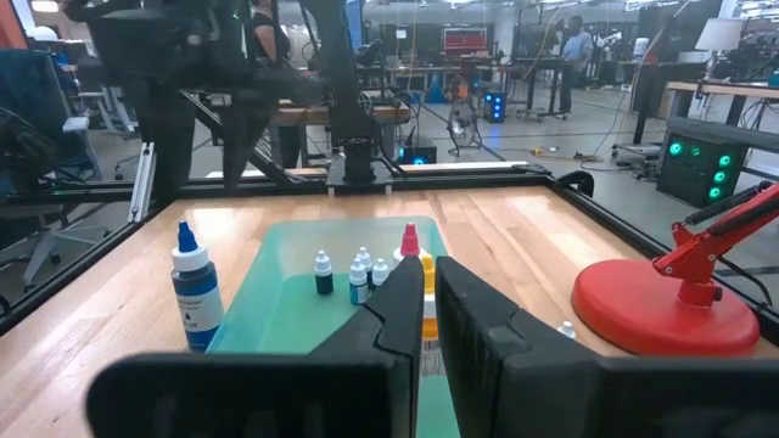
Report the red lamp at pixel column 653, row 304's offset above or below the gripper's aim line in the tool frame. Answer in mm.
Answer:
146 millimetres down.
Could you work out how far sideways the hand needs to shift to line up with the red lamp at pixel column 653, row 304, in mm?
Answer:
235 millimetres right.
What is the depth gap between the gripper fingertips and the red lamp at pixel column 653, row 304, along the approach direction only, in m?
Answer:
0.218 metres.
